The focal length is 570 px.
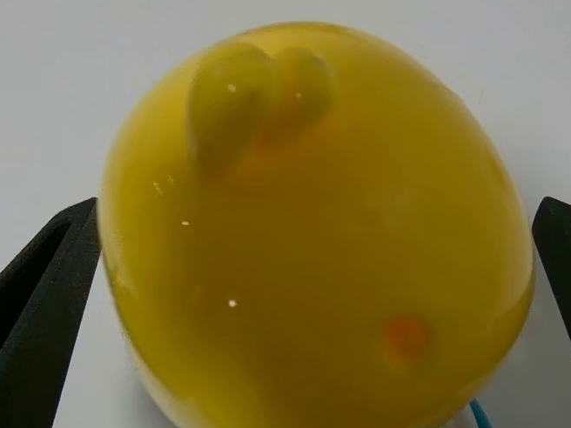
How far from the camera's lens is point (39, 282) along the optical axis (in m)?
0.096

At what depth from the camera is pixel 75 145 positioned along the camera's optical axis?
21.5 cm

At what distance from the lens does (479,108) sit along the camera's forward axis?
21.3 cm

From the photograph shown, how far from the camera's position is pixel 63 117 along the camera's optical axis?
223 mm

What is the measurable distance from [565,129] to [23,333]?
0.624 ft

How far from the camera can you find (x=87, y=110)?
8.84 inches

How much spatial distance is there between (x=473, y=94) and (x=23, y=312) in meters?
0.181

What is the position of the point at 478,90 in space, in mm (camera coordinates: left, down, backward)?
(-72, -46, -217)

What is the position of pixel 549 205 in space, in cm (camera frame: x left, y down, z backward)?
(-5.6, -0.2, -12.2)

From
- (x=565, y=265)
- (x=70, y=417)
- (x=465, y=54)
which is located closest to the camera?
(x=565, y=265)

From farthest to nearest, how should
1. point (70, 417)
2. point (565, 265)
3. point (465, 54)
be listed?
1. point (465, 54)
2. point (70, 417)
3. point (565, 265)

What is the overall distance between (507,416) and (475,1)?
0.170m

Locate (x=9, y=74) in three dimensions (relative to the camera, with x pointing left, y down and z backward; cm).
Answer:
(11.7, -5.9, -23.8)

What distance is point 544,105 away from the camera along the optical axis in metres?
0.212

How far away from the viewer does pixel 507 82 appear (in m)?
0.219

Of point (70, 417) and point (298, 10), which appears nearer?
point (70, 417)

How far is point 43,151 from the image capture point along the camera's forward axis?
0.215 meters

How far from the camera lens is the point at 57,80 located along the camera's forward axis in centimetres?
23.4

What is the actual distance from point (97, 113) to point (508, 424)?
0.592ft

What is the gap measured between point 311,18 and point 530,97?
0.094m

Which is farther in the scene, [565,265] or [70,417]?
[70,417]
